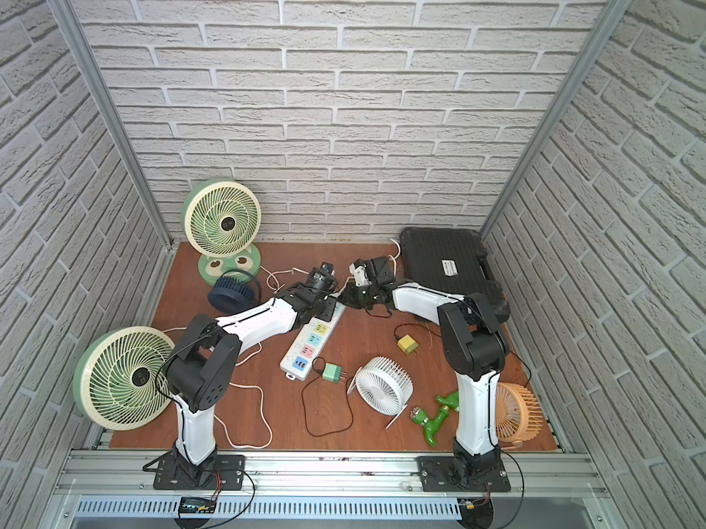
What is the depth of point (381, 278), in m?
0.837
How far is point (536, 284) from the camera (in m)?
0.958
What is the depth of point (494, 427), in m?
0.632
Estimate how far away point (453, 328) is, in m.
0.563
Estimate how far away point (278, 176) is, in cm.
105.1
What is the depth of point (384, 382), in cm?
75.9
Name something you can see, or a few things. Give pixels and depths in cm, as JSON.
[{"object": "white desk fan", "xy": [383, 386], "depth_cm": 76.7}, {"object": "green fan at back", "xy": [221, 216], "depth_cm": 93.0}]
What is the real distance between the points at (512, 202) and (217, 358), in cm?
106.2
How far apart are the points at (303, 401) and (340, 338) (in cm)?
21.5
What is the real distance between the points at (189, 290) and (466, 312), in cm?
84.4
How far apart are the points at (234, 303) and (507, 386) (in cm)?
72.7
